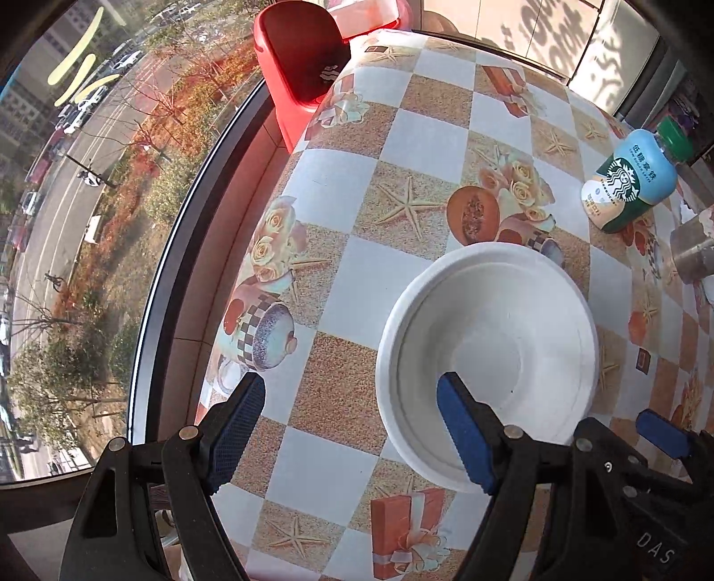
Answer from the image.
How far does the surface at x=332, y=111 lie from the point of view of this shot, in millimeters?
198 mm.
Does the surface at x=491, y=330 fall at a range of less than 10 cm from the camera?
No.
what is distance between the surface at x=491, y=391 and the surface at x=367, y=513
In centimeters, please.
11.8 cm.
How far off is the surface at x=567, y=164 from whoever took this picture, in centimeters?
17.0 cm.
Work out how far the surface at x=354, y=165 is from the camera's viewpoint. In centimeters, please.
18.5 cm.
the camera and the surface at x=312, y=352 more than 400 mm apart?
No.
